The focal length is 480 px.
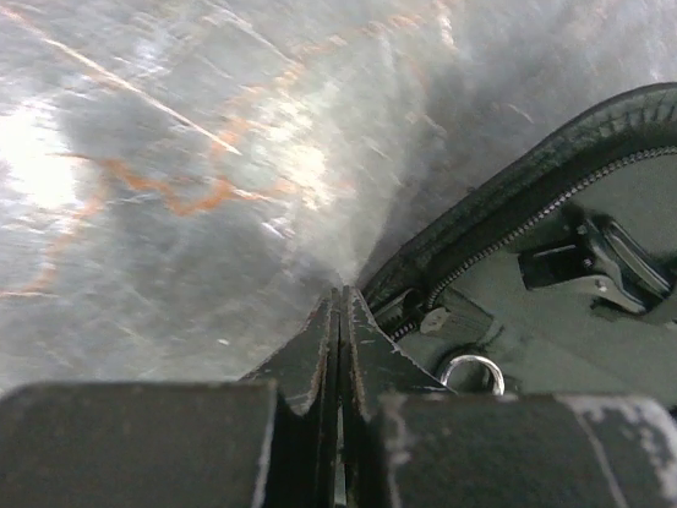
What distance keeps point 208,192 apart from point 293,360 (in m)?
0.057

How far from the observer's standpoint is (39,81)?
0.340ft

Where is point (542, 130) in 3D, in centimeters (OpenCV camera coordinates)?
(6.9, -4.2, 16.0)

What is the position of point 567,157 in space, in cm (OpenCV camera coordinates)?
(7.3, -3.1, 15.1)

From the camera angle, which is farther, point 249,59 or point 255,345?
point 255,345

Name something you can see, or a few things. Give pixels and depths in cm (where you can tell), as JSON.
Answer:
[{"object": "black clip", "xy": [584, 266], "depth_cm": 16.5}, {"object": "scissor ring", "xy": [474, 373]}]

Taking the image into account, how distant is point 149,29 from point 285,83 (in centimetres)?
3.4

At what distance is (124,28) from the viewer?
0.106 metres

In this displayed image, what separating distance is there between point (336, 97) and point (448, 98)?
1.43 inches

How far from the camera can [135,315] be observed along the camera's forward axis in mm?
132

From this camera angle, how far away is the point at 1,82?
0.101 meters

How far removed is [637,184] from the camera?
6.23 inches

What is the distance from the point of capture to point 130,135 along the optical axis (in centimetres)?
11.4

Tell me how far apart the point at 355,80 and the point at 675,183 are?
11.8 centimetres

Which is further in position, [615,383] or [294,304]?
[615,383]

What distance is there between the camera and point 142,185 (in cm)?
12.0

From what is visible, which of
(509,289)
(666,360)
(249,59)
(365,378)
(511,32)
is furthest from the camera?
(666,360)

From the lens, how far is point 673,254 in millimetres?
180
